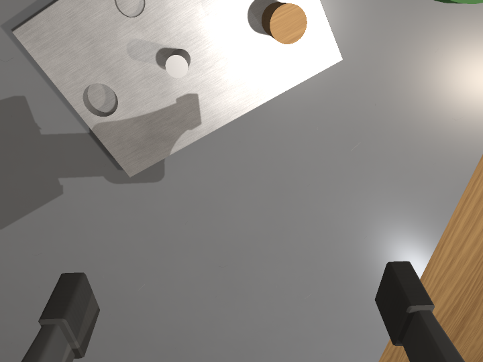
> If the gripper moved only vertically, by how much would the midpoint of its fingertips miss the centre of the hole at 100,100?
about 0.10m
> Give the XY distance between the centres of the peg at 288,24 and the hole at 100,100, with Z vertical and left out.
about 0.16m
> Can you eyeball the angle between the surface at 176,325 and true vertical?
about 90°
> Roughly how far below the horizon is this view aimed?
about 62°
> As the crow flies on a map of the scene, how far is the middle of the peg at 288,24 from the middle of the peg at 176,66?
about 0.08m
